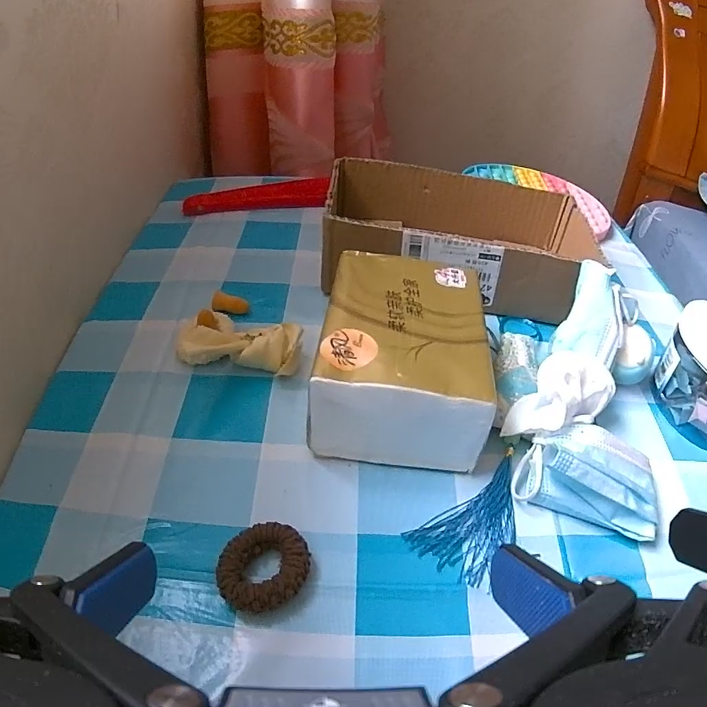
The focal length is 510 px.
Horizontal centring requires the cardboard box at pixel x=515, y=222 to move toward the left.
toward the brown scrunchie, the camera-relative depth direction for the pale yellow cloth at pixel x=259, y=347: closer
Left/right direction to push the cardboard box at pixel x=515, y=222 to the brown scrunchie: left.
